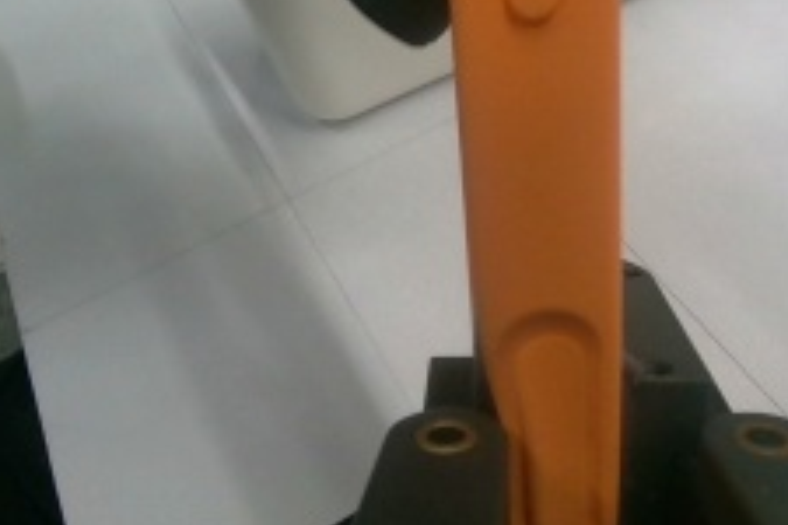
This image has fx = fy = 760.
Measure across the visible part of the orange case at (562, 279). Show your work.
Actual size ≈ 1.4 cm
Endpoints: (474, 280), (618, 279)
Size in the image = √((618 − 474)² + (280 − 279)²) = 144 px
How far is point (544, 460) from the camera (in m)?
0.077
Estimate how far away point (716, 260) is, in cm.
25.8
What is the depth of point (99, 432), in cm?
24.9
